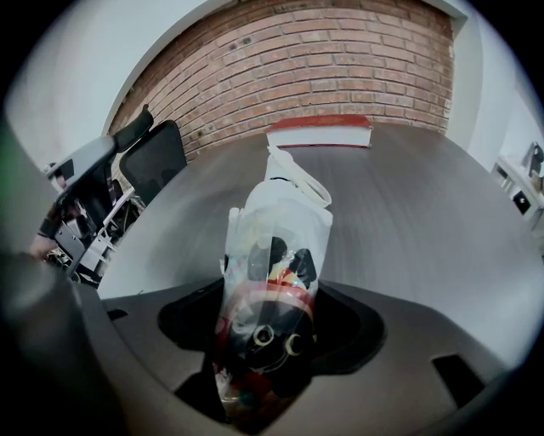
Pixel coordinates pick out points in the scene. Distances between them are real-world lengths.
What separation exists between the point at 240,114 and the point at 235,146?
0.259 meters

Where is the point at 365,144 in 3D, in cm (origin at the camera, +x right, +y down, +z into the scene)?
(22.3, -17.1, 23.9)

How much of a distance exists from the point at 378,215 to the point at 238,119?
76.2cm

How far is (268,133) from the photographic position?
0.322 metres

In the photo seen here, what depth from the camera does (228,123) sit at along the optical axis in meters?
0.609

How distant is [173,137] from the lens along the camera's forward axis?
529 millimetres

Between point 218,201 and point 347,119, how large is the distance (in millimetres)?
383

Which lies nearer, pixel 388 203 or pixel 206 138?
pixel 388 203

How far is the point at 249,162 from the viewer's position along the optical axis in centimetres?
32.7

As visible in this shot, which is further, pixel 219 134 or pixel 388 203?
pixel 219 134

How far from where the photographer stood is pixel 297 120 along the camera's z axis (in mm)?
337

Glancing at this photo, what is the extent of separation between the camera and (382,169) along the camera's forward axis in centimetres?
18.9

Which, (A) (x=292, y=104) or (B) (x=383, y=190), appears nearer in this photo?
(B) (x=383, y=190)

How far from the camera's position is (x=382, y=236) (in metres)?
0.122

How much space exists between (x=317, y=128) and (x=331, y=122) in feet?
0.162

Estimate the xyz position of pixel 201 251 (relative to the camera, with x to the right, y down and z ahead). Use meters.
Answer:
(-0.100, 0.050, 0.169)

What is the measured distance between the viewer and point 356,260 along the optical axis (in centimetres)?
11.6
